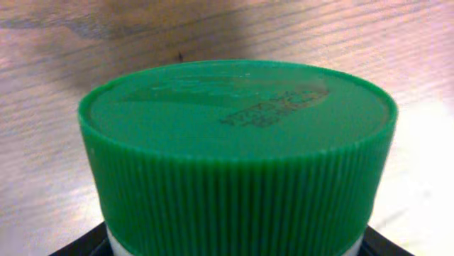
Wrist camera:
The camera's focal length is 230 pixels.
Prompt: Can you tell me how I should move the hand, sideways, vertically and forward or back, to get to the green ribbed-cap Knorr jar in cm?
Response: It's 0.8cm to the right, 3.6cm up and 2.9cm back.

